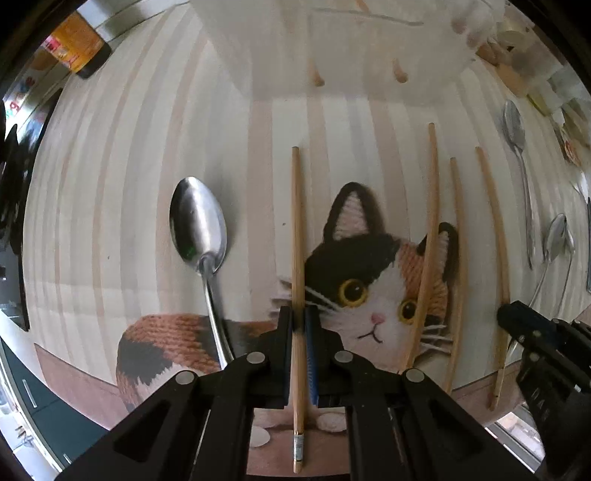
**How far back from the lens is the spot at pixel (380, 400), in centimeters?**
5.1 centimetres.

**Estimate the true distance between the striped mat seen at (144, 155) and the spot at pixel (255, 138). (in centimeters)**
8.4 centimetres.

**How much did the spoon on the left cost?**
The photo can't show what the spoon cost.

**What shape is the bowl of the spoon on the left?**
Oval

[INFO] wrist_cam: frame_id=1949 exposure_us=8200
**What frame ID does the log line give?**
1949

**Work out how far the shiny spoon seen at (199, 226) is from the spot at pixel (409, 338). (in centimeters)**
13.7 centimetres.

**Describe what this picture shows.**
A black gripper is over a wooden chopstick on a striped surface with a calico cat design, with more chopsticks and metal spoons lying around it.

